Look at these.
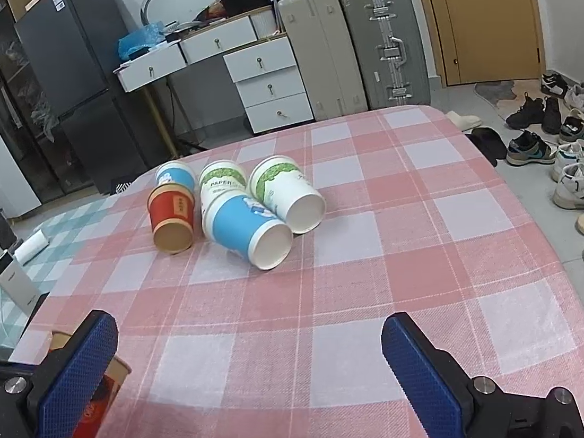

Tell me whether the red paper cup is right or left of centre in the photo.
Left.
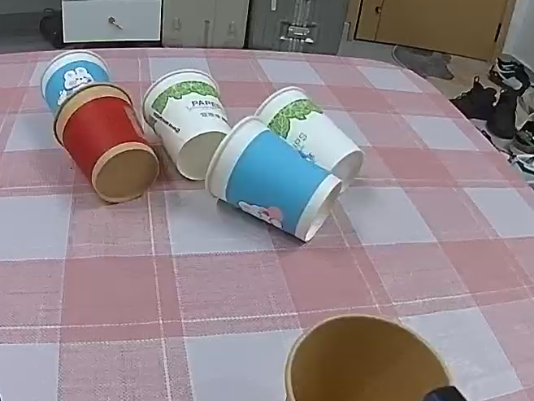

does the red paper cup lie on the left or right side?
Left.
